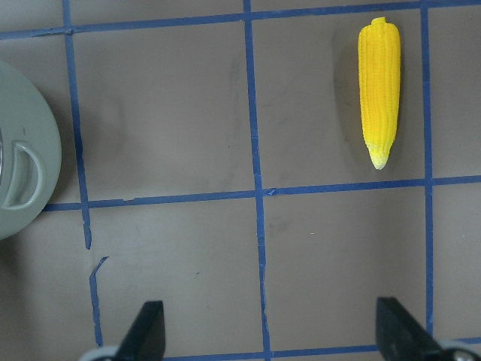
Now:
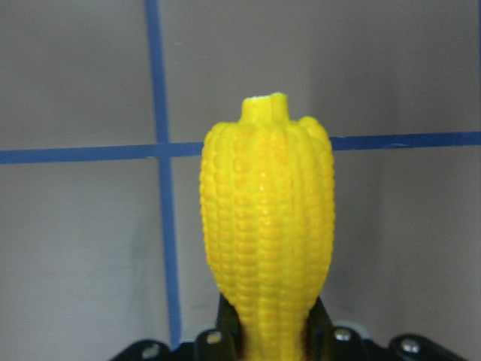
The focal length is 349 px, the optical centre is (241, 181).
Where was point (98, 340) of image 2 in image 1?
[211, 127]
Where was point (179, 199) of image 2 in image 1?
[256, 44]
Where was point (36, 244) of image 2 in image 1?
[177, 72]
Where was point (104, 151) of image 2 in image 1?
[215, 18]
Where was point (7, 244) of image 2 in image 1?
[160, 72]
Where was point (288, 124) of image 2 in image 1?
moved
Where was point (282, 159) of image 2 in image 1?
out of view
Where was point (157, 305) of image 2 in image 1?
[244, 105]
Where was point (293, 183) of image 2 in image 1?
out of view
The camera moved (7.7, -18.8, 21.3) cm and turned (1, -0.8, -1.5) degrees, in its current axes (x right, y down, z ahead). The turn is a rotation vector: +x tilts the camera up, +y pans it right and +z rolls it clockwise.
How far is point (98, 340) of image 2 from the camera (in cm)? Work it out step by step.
In image 1: (211, 127)
Lens distortion: small
Without the rotation = (211, 127) rotated by (-1, 0.8, 1.5) degrees = (217, 133)
Parallax in y = 133 - 340 = -207 px
Pixels from centre = 133 - 181 = -48 px
Depth = (focal length * move down - pixels from centre * move ahead) / parallax = (349 * (-18.8) - (-48) * 21.3) / (-207) = (-6561.2 - (-1022.4)) / (-207) = -5538.8 / (-207) = 26.8 cm
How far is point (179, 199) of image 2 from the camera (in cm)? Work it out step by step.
In image 1: (256, 44)
Lens distortion: small
Without the rotation = (256, 44) rotated by (-1, 0.8, 1.5) degrees = (264, 51)
Parallax in y = 51 - 199 = -148 px
Pixels from centre = 51 - 181 = -130 px
Depth = (focal length * move down - pixels from centre * move ahead) / parallax = (349 * (-18.8) - (-130) * 21.3) / (-148) = (-6561.2 - (-2769)) / (-148) = -3792.2 / (-148) = 25.6 cm
